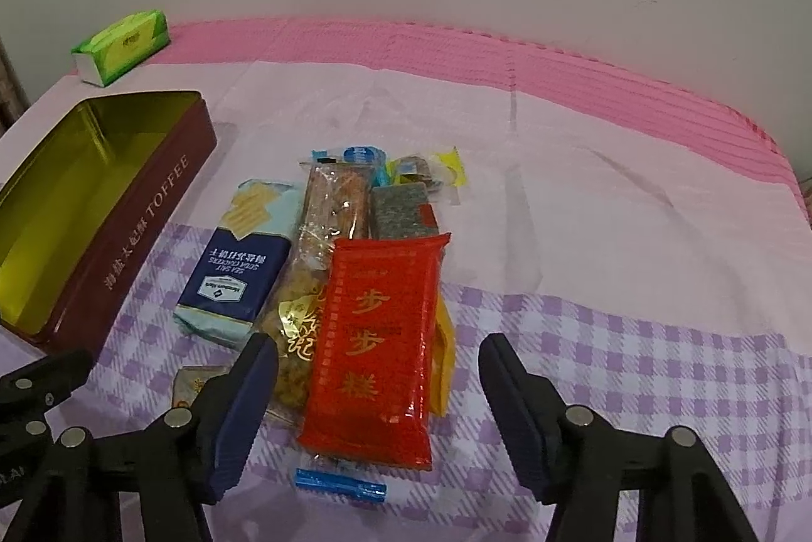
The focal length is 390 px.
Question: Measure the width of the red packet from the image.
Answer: Looks like 5.5 centimeters.

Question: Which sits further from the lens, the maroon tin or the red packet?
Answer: It would be the maroon tin.

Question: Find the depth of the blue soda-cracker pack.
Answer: Approximately 21.1 centimeters.

